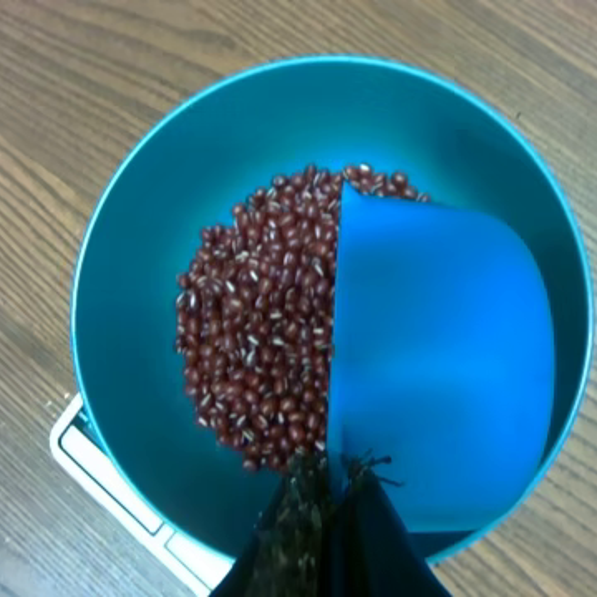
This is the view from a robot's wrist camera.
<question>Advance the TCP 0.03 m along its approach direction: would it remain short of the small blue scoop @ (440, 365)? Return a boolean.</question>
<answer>false</answer>
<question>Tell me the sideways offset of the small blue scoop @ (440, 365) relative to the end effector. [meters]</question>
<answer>It comes to 0.018 m to the right.</answer>
